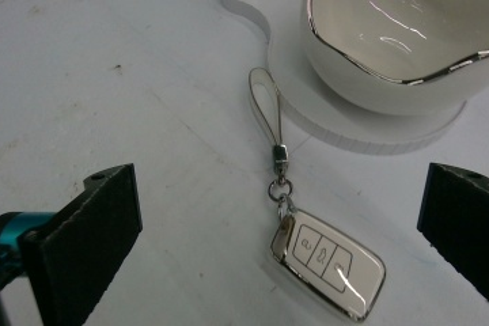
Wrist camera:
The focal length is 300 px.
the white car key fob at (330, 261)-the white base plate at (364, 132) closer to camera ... The white car key fob
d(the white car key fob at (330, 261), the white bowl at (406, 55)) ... 7 inches
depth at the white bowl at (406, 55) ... 9 inches
